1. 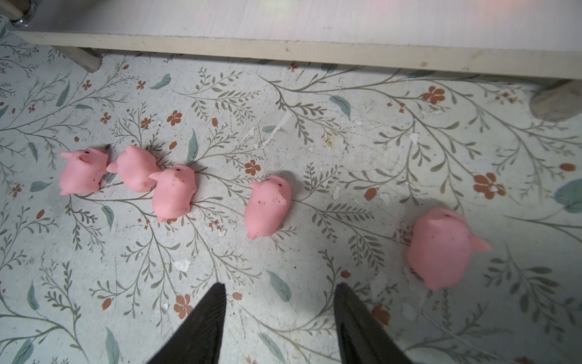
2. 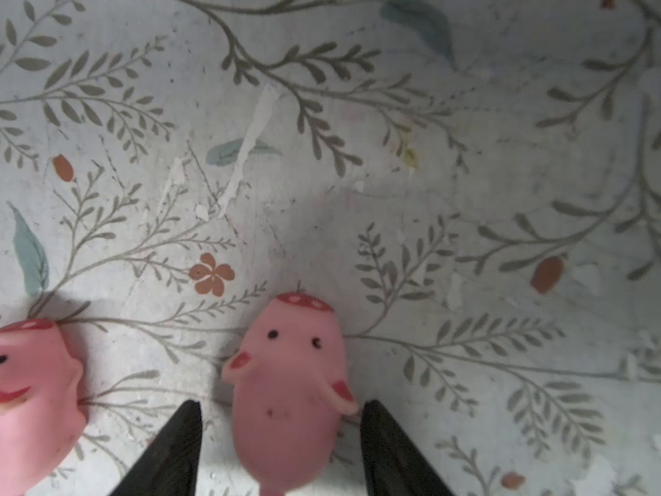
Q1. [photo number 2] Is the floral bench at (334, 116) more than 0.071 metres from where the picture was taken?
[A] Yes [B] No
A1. A

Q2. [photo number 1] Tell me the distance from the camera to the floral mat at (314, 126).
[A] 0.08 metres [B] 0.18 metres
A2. B

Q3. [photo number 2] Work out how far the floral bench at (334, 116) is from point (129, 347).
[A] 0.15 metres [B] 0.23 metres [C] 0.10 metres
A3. C

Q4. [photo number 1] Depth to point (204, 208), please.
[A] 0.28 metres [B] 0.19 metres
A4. B

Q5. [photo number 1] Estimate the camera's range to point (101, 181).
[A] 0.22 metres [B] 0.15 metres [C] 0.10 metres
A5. A

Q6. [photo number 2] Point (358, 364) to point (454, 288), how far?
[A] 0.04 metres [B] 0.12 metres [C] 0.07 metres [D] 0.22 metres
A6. A

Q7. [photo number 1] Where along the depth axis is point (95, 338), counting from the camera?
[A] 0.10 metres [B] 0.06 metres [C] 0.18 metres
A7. C

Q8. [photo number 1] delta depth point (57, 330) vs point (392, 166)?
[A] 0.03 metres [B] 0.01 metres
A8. A

